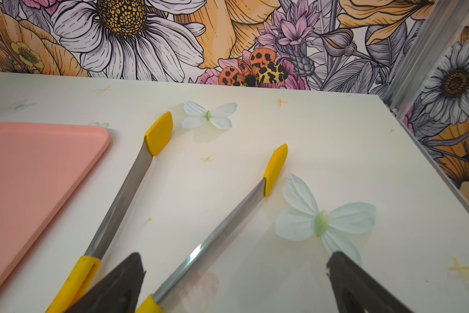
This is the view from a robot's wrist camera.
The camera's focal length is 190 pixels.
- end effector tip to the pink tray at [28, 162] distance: 32.3 centimetres
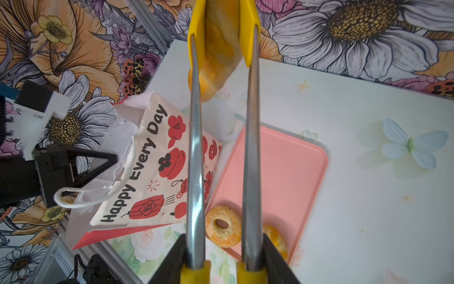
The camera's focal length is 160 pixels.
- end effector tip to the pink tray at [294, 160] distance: 33.7 centimetres
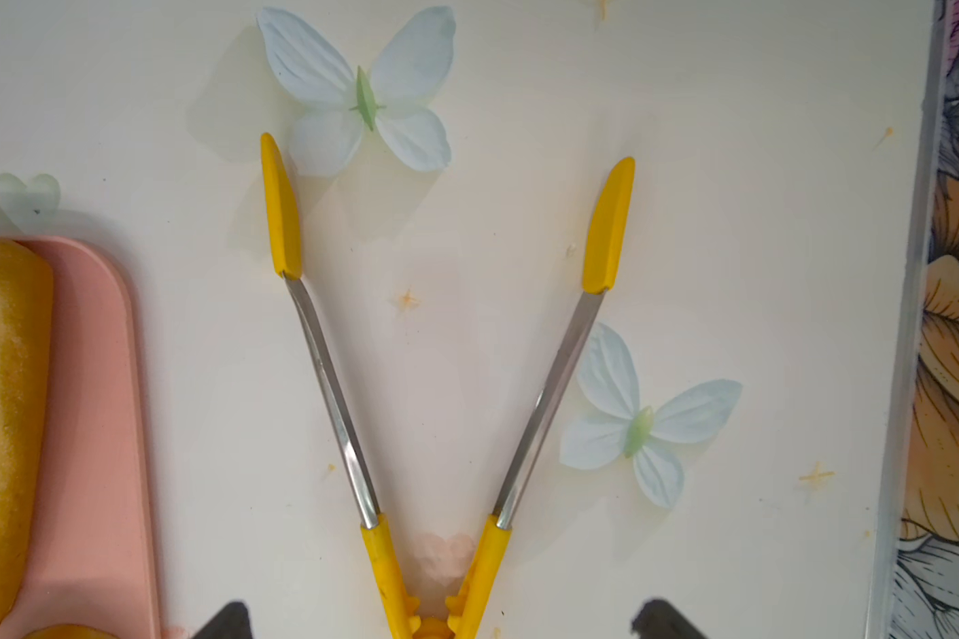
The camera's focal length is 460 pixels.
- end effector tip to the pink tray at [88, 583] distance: 27.7 centimetres
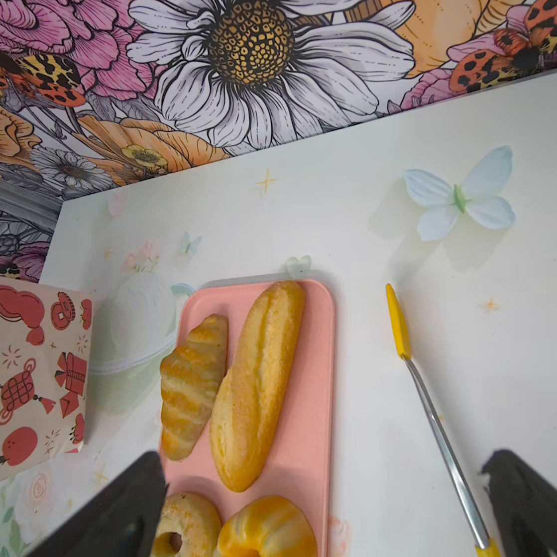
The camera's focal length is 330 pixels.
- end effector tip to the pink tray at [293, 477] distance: 27.2 centimetres
